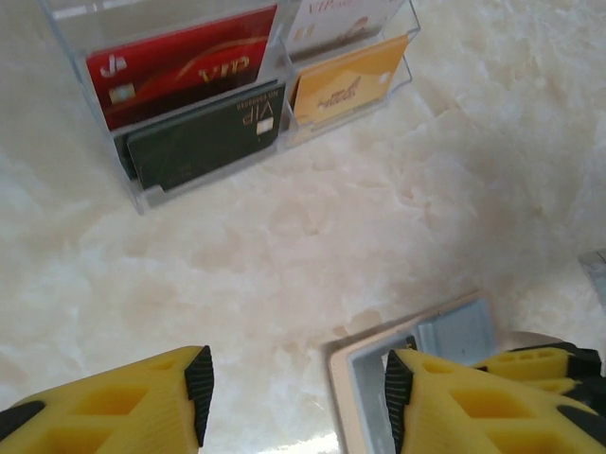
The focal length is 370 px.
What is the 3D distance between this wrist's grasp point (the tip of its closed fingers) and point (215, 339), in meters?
0.138

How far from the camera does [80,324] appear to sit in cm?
19.2

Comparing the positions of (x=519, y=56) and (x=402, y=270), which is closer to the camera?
(x=402, y=270)

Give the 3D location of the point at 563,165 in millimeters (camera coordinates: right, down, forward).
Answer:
(266, -65, 367)

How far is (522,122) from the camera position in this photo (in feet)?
1.138

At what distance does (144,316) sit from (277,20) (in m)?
0.169

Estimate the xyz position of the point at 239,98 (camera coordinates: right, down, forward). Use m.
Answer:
(-0.029, -0.065, 0.184)

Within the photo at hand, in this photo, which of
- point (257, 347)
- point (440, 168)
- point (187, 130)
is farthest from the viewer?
point (440, 168)

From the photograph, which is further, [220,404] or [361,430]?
[361,430]

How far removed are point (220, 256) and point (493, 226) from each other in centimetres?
23.7

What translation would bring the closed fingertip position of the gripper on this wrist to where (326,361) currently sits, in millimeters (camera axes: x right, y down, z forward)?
(19, 53, 152)

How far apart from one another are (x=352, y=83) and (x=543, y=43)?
0.270 metres

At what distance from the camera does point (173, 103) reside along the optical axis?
18.7cm

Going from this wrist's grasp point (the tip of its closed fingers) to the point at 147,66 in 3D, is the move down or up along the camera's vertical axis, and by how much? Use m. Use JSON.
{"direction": "up", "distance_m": 0.103}

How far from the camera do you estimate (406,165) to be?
28.7 cm

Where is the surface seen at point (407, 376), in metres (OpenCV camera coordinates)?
(0.023, 0.031, 0.078)

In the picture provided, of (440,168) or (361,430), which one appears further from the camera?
(440,168)

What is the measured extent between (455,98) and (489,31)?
8.6 centimetres

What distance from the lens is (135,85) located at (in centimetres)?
16.2

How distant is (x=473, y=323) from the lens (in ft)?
0.964

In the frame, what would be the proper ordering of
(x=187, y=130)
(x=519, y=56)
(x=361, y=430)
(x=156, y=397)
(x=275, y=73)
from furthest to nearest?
(x=519, y=56) > (x=361, y=430) > (x=275, y=73) > (x=187, y=130) > (x=156, y=397)

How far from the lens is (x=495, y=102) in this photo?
0.334m

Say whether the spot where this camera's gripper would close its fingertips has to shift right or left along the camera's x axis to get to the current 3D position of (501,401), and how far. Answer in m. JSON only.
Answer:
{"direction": "right", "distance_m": 0.037}

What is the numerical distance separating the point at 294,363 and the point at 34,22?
0.796 ft

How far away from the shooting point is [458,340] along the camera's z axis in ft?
0.936

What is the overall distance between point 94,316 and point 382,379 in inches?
7.24

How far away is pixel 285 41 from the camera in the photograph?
198 millimetres
